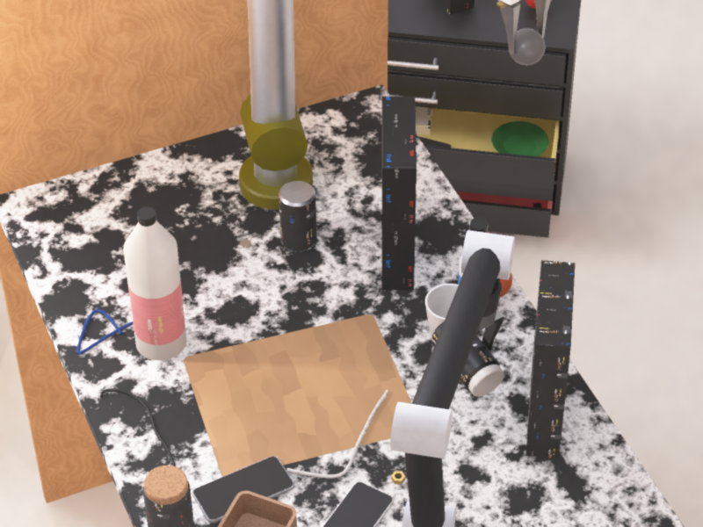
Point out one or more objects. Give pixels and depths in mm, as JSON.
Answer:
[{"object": "bottle", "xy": [155, 288], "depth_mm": 3225}]

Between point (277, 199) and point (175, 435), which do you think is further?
point (277, 199)

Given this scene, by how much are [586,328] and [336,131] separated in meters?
1.149

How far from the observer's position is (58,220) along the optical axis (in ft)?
11.798

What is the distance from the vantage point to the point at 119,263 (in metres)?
3.518

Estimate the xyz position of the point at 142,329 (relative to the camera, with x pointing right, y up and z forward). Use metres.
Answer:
(-0.354, -0.113, 3.307)

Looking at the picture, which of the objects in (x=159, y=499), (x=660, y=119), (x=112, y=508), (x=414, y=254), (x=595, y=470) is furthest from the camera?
(x=660, y=119)

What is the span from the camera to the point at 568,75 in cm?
460.1

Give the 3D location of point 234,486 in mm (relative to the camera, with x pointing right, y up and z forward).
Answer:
(-190, -360, 3151)

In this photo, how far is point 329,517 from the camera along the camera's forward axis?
3.106m

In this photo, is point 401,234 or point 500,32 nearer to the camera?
point 401,234

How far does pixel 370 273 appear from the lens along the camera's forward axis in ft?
11.466

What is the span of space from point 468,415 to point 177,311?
1.708 feet

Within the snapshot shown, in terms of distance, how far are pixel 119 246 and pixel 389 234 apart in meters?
0.522

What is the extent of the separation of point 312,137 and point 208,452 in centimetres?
79.0

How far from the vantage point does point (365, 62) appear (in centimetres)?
380.1

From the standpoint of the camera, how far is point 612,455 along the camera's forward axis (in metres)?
3.200

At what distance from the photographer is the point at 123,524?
13.989ft
